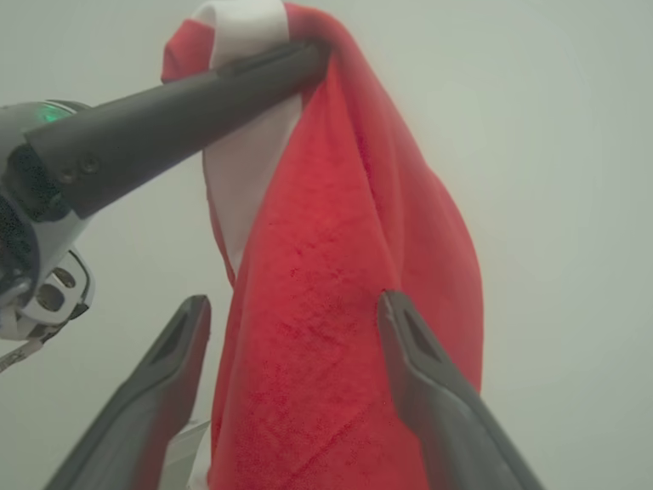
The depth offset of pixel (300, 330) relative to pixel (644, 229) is -357 mm.
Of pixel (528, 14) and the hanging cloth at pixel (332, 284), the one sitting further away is pixel (528, 14).
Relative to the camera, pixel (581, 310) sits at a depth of 519 mm.
